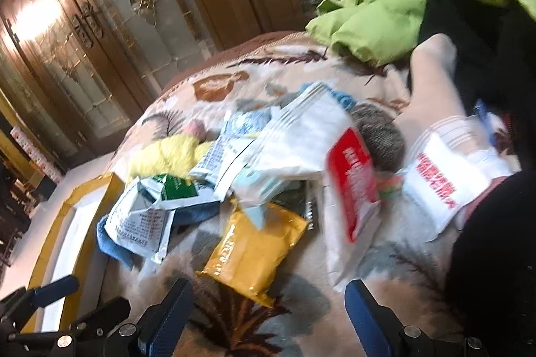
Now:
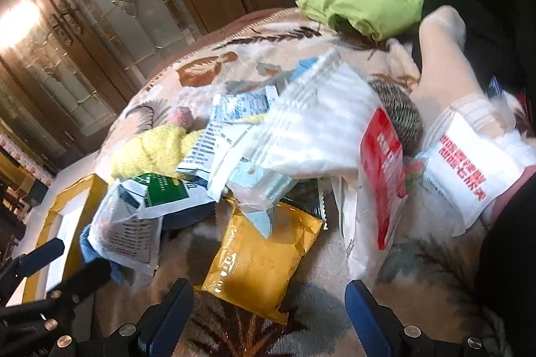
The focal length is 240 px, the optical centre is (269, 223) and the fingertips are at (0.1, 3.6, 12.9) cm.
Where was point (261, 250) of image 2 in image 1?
[254, 241]
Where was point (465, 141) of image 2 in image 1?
[439, 157]
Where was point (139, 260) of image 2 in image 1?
[150, 248]
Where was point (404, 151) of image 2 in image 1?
[377, 165]
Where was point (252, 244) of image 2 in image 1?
[247, 236]
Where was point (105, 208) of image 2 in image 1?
[124, 201]
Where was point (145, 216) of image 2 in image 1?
[160, 208]
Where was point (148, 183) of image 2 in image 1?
[164, 183]
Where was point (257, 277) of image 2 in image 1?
[250, 263]
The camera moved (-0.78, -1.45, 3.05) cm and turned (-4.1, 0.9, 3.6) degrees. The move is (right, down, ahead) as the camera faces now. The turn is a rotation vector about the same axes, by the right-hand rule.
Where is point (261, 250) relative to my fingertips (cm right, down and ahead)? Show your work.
Match in image 1: (254, 241)
Lens distortion: small
Corrected for the turn = (254, 241) rotated by (4.1, -0.9, -3.6) degrees = (251, 225)
Disparity in y = 225 - 250 = -25 px
Pixels from centre = 225 - 223 = 2 px
Depth = (focal length · move down - pixels from centre · move ahead) / disparity = (240 · (-1.45) - 2 · 3.05) / (-25) = (-348 - 6.1) / (-25) = -354.1 / (-25) = 14.2 cm
Right of the camera = (x - centre x) · depth / focal length = (261 - 269) · 14.2 / 240 = -0.5 cm
Down from the camera = (y - centre y) · depth / focal length = (250 - 223) · 14.2 / 240 = 1.6 cm
Offset = (right, down, depth) - fingertips = (-0.5, 1.6, 14.2) - (0.1, 3.6, 12.9) = (-0.6, -2.0, 1.3) cm
Between the fingers? no
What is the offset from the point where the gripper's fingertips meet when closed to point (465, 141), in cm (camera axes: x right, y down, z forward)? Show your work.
Match in image 1: (439, 157)
Lens distortion: too large to triangulate
Depth by eye ≈ 11.9 cm
Right of the camera ≈ 13.8 cm
Down from the camera ≈ -5.8 cm
Offset = (right, down, depth) - fingertips = (13.8, -5.8, 11.9) - (0.1, 3.6, 12.9) = (13.7, -9.4, -1.0) cm
Between the fingers? no
